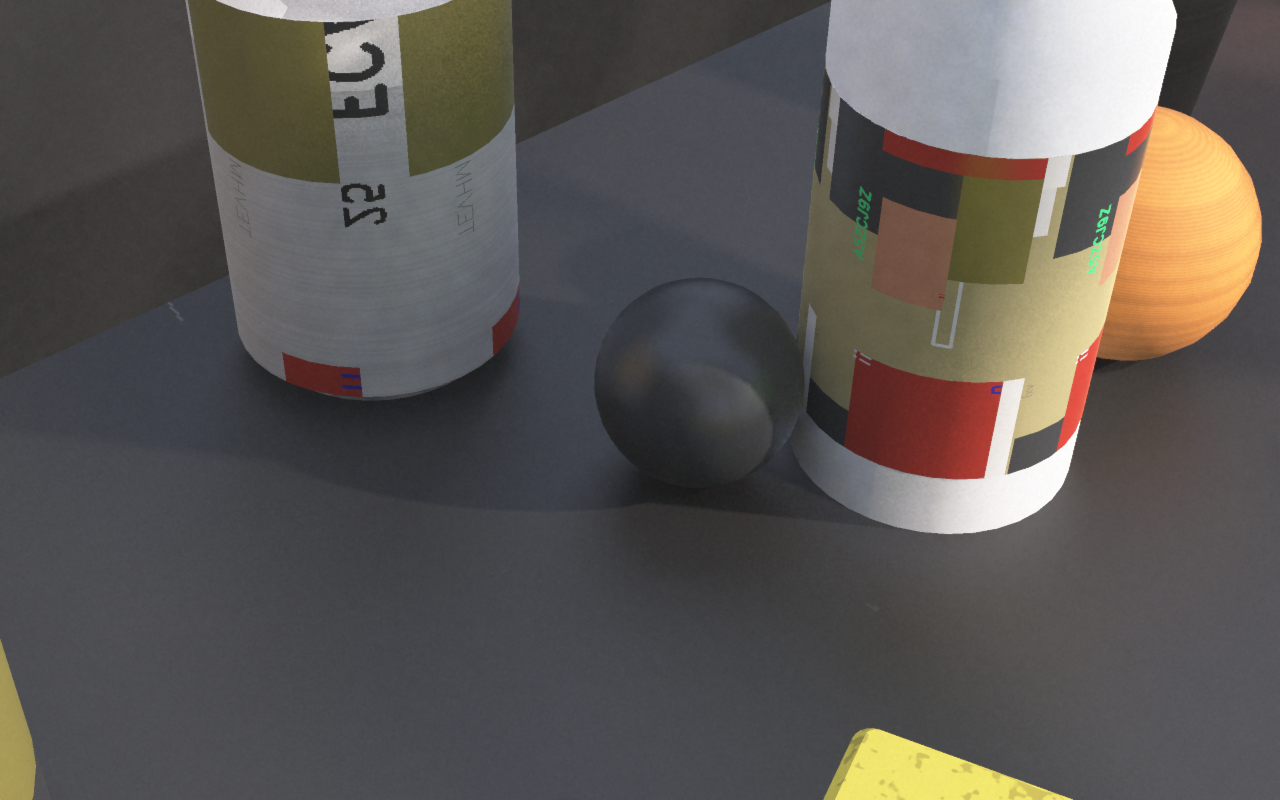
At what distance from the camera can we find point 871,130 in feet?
0.995

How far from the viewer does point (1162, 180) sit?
0.358 metres

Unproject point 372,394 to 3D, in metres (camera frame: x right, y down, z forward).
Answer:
(-0.057, -0.001, 0.370)

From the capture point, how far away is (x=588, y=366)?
39.0 centimetres

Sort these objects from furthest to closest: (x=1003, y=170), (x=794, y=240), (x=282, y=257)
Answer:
(x=794, y=240) → (x=282, y=257) → (x=1003, y=170)

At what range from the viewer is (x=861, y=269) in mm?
321

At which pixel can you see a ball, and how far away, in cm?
[699,382], 33.1 cm

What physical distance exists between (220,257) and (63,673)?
499 millimetres

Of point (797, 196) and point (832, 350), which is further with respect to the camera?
point (797, 196)

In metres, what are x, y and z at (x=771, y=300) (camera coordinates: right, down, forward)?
(0.031, -0.024, 0.411)

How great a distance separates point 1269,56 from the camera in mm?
509

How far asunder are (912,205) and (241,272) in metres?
0.145

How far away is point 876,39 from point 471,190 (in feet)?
0.313

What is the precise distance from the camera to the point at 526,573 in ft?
1.113

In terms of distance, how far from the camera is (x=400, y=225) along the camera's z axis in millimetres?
344

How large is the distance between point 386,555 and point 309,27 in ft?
0.338

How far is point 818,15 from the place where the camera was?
523mm

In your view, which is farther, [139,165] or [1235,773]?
[139,165]
